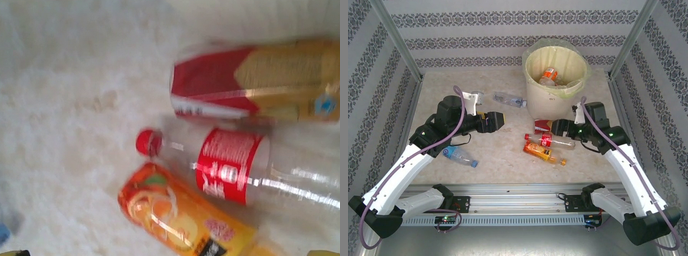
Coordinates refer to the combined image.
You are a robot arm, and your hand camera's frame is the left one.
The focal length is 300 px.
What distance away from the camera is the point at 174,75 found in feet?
0.916

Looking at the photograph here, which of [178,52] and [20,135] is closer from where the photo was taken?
[178,52]

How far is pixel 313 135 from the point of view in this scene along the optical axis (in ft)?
0.899

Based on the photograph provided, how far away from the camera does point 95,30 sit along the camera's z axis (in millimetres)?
433

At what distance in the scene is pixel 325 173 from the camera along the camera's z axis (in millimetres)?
263

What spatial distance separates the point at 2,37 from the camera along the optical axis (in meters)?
0.545

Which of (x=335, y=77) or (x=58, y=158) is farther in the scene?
(x=58, y=158)

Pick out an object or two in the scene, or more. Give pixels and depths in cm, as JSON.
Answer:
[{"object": "orange bottle", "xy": [189, 221], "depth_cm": 25.2}]

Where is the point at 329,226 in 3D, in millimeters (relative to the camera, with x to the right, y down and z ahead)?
(137, 85, 254)

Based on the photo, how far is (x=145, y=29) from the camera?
391mm

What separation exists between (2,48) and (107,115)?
0.289 metres

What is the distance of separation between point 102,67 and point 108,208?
0.610 feet

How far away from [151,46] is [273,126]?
0.596 ft

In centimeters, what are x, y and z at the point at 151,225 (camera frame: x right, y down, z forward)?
(-1.6, 8.7, 26.7)

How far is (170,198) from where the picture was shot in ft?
0.875

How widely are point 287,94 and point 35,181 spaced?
1.210ft

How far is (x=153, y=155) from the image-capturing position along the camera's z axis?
30.7 centimetres
